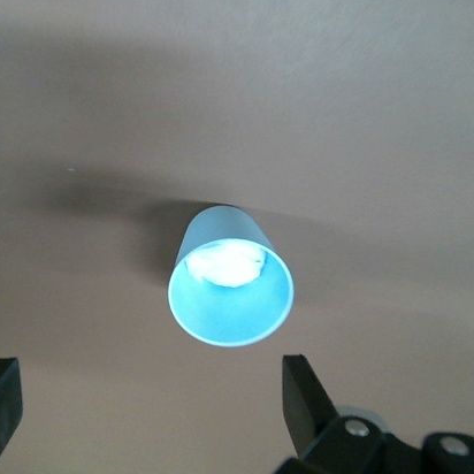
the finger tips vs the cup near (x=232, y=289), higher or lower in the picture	lower
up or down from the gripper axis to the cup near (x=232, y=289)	down
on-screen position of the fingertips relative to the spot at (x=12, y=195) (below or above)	below
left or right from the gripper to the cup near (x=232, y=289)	right
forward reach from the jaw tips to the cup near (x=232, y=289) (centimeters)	16.7
